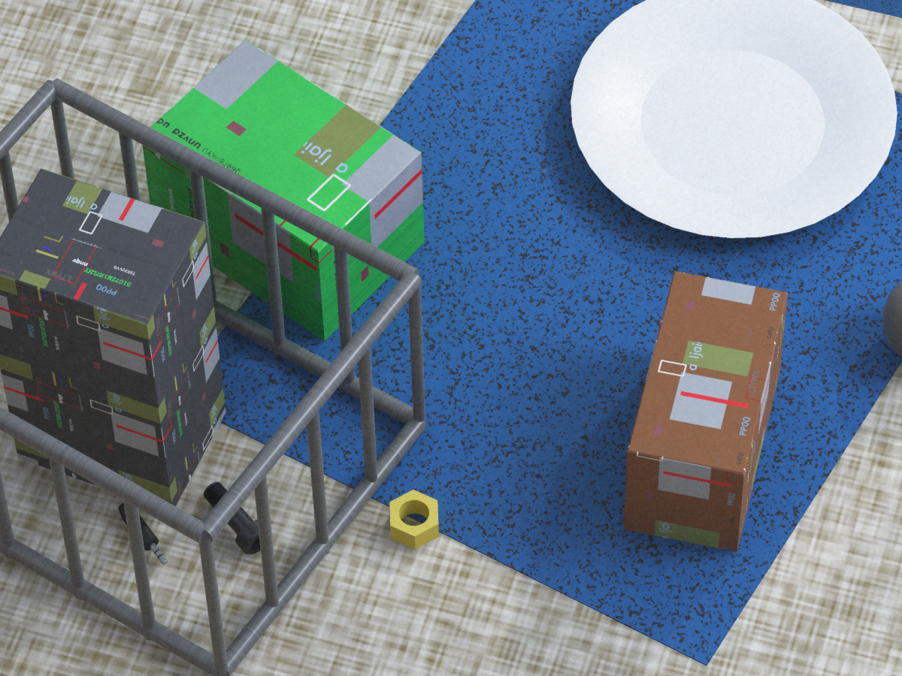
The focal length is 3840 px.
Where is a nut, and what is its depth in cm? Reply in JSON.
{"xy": [414, 506], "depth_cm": 206.1}
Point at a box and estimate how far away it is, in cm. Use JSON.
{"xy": [704, 411], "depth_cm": 200.8}
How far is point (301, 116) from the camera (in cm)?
211.5
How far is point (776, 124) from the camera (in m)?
2.21
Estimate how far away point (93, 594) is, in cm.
202.7
